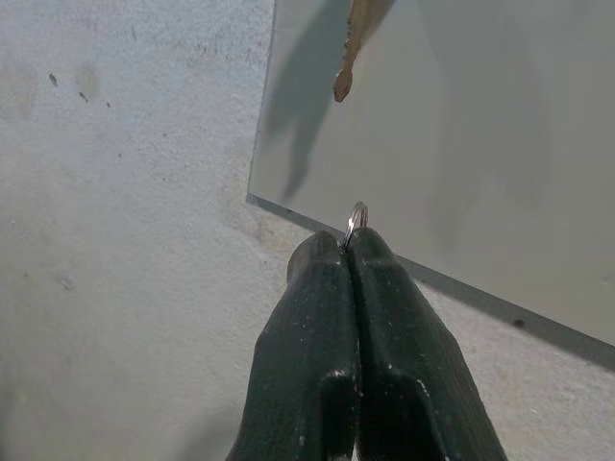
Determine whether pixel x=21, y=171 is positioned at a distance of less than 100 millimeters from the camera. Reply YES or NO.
NO
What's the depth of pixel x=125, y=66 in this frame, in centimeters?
22 centimeters
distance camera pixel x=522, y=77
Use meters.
0.12 meters
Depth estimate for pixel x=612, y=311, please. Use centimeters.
13 centimeters
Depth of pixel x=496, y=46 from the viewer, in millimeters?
123 millimeters
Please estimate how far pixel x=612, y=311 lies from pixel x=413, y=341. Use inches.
4 inches
